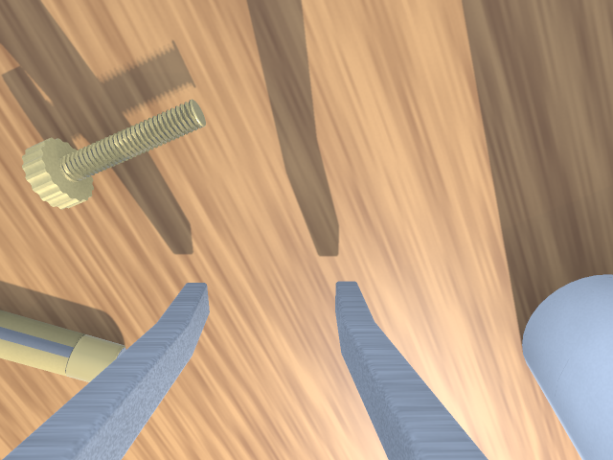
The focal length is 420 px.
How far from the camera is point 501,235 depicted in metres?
0.135

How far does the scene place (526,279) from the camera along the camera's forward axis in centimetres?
14.1

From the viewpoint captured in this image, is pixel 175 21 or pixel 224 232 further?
pixel 224 232

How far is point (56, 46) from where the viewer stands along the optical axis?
11.7 cm

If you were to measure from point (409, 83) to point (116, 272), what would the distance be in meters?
0.110

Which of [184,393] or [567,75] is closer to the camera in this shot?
[567,75]

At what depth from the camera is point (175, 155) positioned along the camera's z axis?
0.417 ft

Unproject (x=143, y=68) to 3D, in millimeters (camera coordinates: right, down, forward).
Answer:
(-46, -45, 118)

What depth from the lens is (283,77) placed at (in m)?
0.119

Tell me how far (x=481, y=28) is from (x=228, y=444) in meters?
0.169

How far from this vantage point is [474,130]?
12.4 centimetres

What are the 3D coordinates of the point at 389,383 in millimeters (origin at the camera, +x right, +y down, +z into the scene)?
(16, 31, 84)

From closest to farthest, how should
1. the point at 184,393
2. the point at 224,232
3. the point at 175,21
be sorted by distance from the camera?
the point at 175,21 < the point at 224,232 < the point at 184,393

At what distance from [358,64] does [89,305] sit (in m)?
0.118

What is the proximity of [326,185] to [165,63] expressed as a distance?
5.8 centimetres

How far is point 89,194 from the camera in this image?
0.124 metres

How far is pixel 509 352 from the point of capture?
151mm
